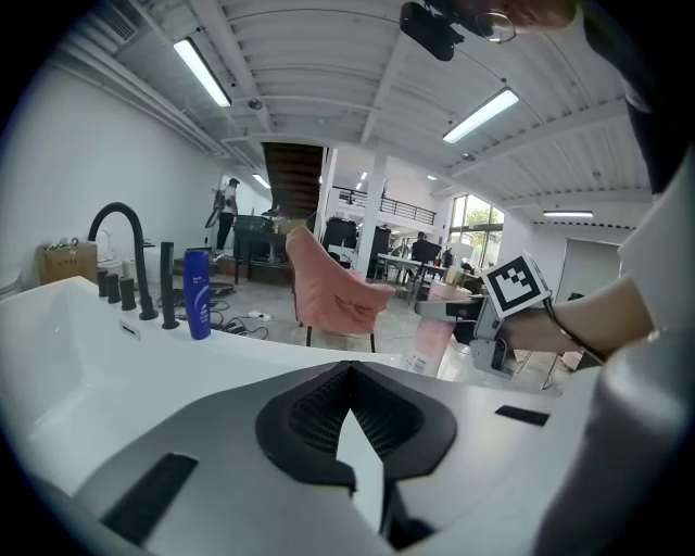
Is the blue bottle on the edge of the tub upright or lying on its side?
The blue bottle is standing upright.
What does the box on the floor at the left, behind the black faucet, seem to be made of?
Cardboard.
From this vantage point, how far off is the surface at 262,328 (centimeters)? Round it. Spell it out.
One hundred thirty-two centimetres
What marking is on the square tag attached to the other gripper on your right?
It has a black-and-white blocky square marker pattern.
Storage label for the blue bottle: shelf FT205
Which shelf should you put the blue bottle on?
Shelf FT205.
